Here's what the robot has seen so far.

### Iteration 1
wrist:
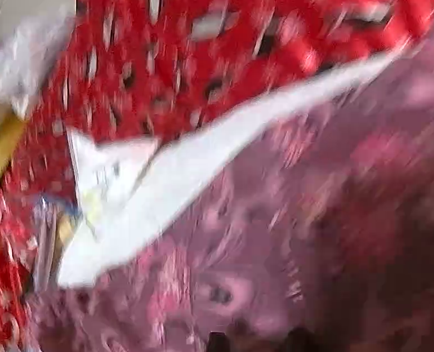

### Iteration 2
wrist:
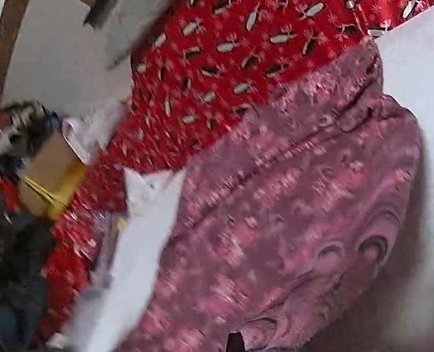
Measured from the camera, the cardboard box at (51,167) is 1.200 meters away.
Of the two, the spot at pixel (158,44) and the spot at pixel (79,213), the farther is the spot at pixel (79,213).
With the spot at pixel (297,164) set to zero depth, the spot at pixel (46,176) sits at 0.793 meters.
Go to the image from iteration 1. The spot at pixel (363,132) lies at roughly 0.145 meters from the camera.
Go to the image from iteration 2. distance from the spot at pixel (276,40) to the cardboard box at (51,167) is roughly 0.959 meters
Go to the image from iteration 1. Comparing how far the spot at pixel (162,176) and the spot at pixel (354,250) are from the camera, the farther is the spot at pixel (162,176).
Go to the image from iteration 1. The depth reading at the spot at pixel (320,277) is 0.121 meters.
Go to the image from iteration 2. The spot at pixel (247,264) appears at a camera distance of 0.373 meters.
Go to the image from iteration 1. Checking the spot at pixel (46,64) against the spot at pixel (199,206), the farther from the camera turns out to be the spot at pixel (46,64).
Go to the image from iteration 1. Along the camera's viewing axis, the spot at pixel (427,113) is 0.125 meters out.
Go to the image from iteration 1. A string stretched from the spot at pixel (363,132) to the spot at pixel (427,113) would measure 0.031 meters.
